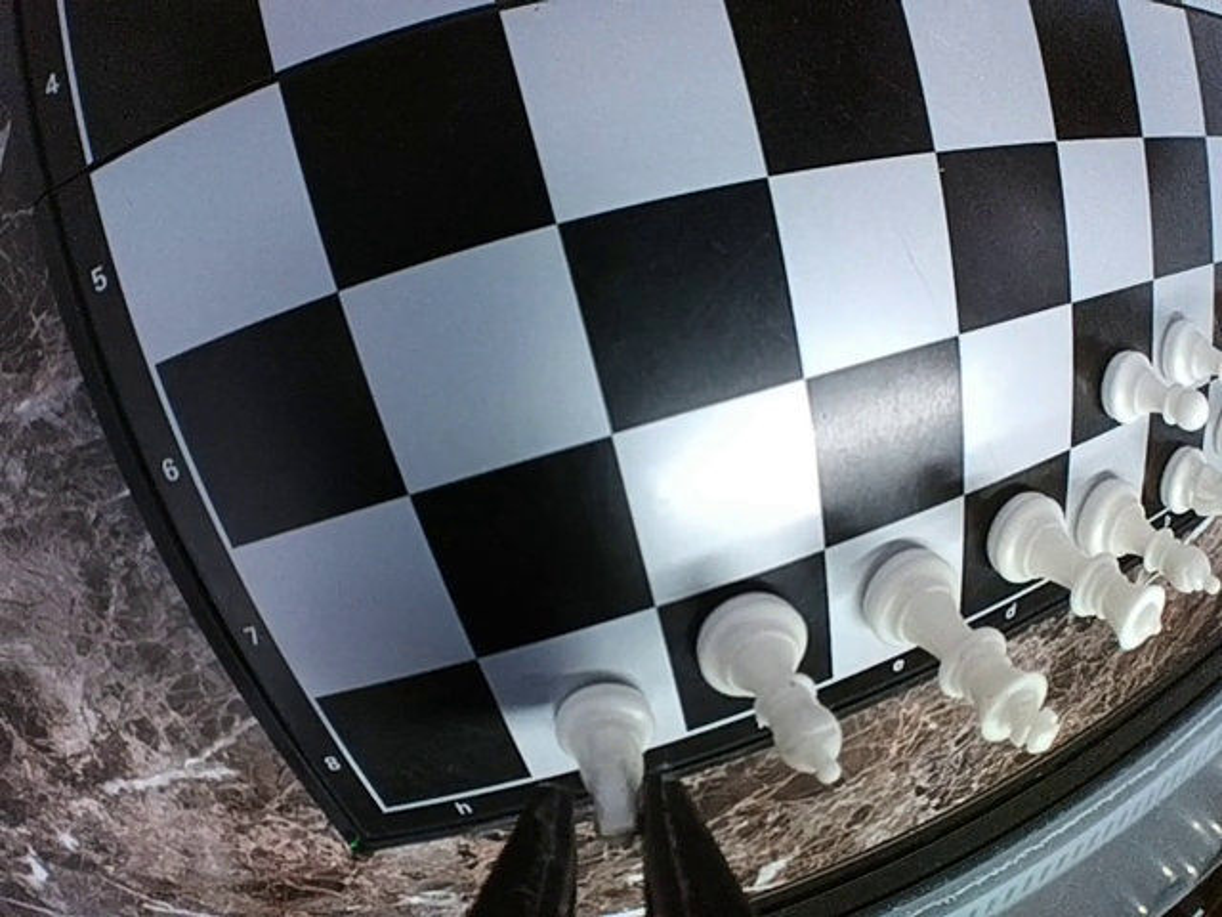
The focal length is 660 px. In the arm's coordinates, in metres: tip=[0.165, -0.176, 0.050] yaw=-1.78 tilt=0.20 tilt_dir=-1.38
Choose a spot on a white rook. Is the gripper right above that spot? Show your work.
White rook: at (610, 734)
Where the gripper would land: (598, 764)
Error right in the image ~ 0.002 m
Error up in the image ~ 0.005 m
Image right, in the arm's axes = (cos(yaw), sin(yaw)) = (cos(-1.78), sin(-1.78)) = (-0.208, -0.978)
Image up, in the arm's axes = (-sin(yaw), cos(yaw)) = (0.978, -0.208)
Move = error right * image right + error up * image up = 0.002 * (-0.208, -0.978) + 0.005 * (0.978, -0.208) = (0.004, -0.003) m
Target = tip + move = (0.165, -0.176) + (0.004, -0.003) = (0.169, -0.179) m
Distance to move = sqrt(0.004**2 + (-0.003)**2) = 0.005 m
Lined up (within 0.02 m)? 0.005 < 0.02, so yes
